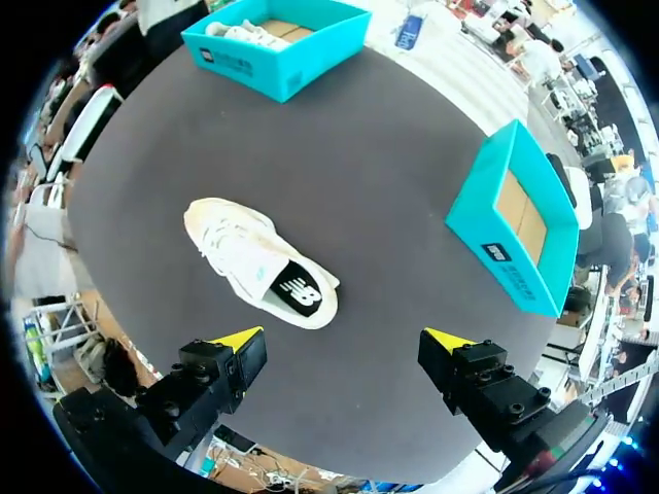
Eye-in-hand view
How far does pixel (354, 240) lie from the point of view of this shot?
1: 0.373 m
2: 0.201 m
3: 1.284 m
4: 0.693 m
1
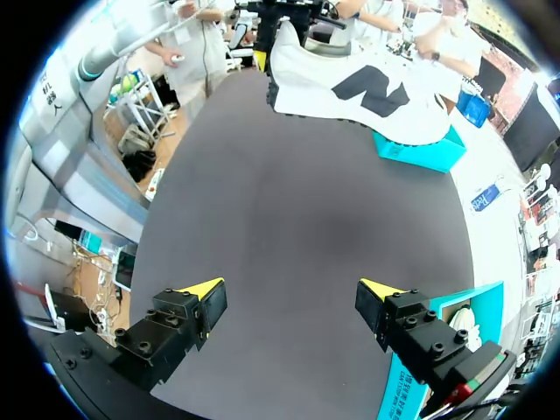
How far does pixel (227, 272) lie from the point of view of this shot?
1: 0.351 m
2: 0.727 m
1
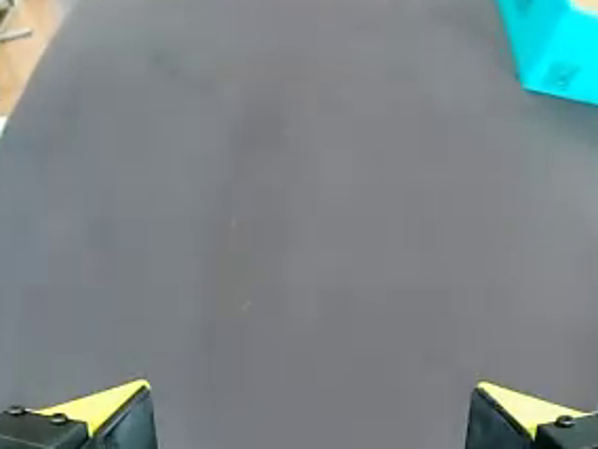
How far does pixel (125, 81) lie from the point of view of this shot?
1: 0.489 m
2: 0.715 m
1
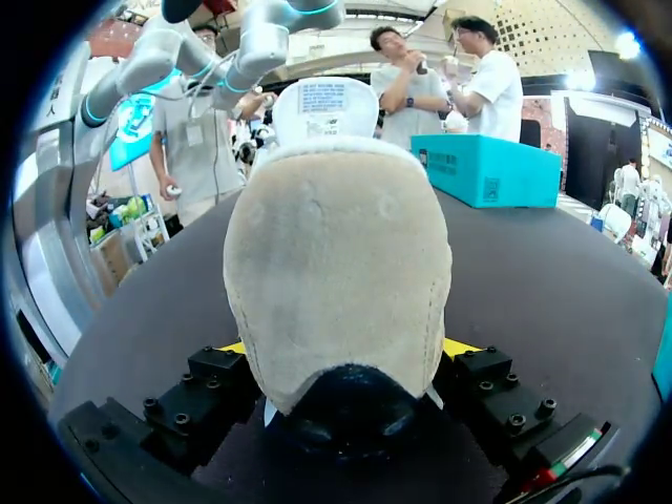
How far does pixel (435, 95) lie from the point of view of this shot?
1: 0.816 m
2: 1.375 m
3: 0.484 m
1
